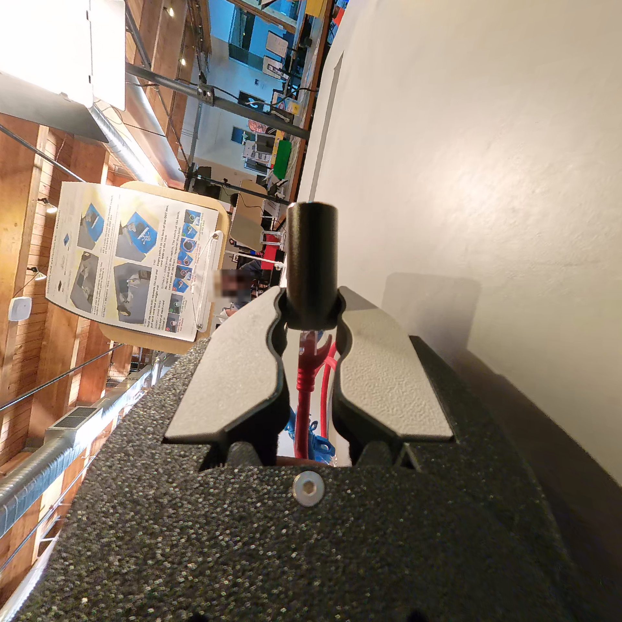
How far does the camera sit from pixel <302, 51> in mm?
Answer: 4138 mm
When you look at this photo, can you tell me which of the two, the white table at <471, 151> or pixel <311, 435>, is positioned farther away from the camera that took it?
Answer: Pixel <311, 435>
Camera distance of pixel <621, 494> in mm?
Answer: 67 mm
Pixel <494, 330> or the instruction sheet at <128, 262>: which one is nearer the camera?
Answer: Pixel <494, 330>
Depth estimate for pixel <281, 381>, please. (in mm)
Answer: 76 mm
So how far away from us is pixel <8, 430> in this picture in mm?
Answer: 3404 mm
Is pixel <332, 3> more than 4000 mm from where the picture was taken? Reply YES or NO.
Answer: NO
